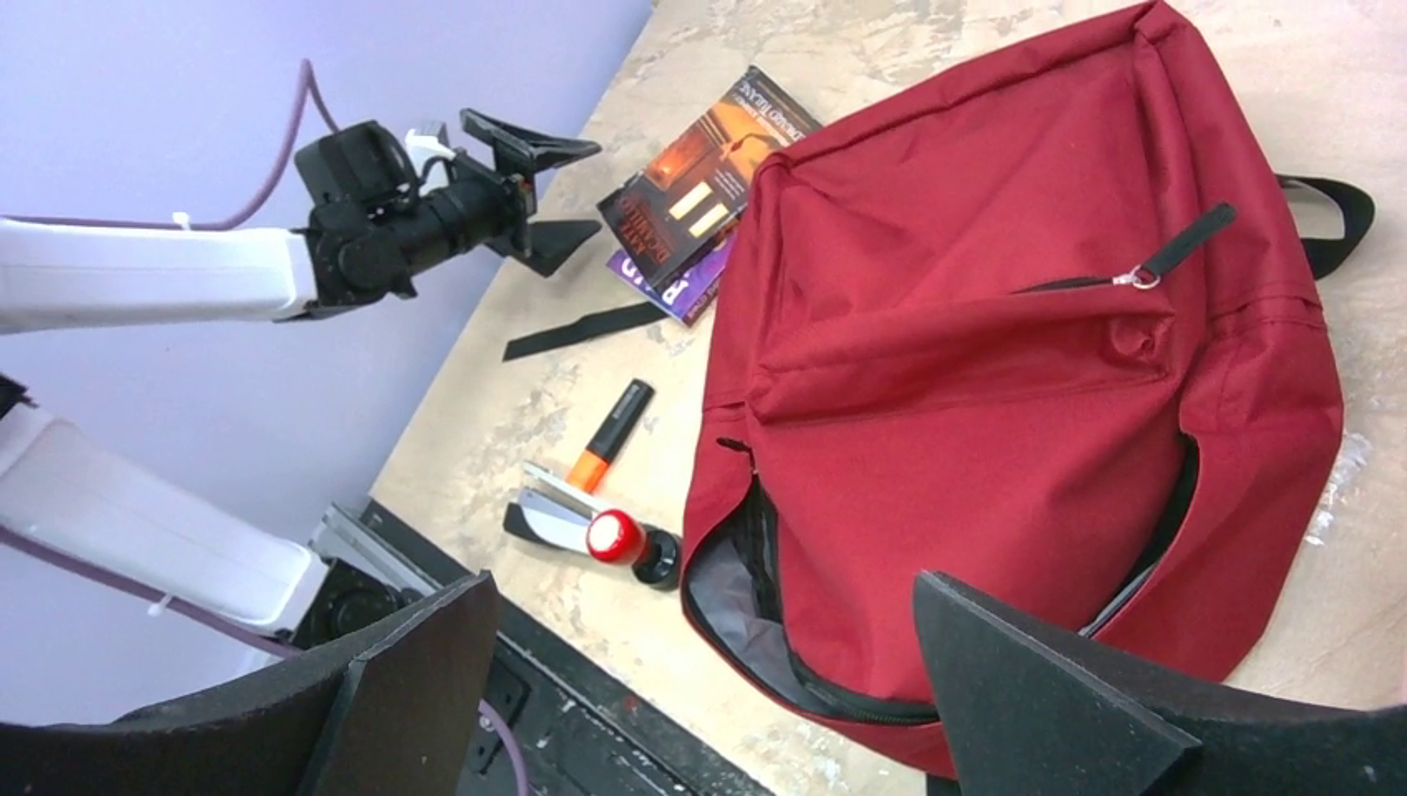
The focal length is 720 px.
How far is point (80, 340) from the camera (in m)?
0.590
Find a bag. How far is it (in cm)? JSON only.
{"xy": [1011, 367], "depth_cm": 36.6}
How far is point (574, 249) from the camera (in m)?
0.707
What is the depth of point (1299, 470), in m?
0.317
